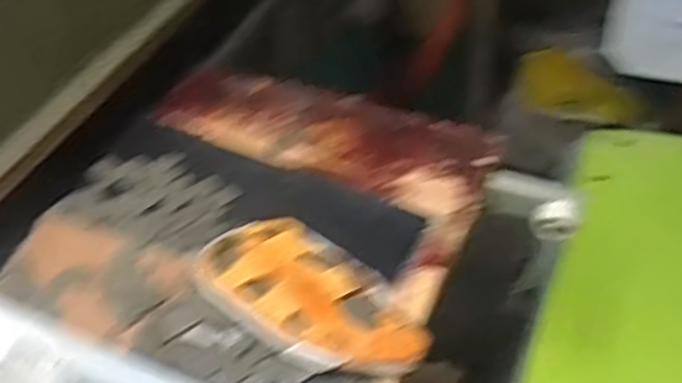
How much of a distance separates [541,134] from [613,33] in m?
0.419

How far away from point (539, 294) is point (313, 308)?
576 mm

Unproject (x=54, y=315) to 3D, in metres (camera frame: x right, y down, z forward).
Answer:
(-0.262, 0.114, 0.683)

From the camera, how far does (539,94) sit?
1.793 meters

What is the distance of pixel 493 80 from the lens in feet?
5.811

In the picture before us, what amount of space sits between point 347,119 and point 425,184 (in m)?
0.148

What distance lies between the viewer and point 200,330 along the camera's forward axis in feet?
2.187

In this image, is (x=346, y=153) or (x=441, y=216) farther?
(x=346, y=153)

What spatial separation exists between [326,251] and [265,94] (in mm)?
302

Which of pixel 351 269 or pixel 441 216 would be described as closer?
pixel 351 269

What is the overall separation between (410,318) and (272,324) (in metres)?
0.122

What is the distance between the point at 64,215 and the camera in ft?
2.539

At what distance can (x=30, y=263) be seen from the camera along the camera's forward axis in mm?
722

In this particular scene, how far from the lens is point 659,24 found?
4.313 feet

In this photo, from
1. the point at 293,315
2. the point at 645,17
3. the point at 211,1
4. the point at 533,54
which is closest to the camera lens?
the point at 293,315

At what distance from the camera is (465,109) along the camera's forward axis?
6.065 ft

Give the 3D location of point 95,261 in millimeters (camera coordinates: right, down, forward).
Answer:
(-239, 68, 730)

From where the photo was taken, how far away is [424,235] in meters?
0.763

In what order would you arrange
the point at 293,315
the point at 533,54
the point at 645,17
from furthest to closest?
1. the point at 533,54
2. the point at 645,17
3. the point at 293,315

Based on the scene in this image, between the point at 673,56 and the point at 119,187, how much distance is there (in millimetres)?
1012

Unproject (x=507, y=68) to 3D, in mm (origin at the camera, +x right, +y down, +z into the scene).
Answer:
(379, -281, 1739)

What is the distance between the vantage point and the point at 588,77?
1669 mm

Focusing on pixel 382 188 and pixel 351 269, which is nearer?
pixel 351 269
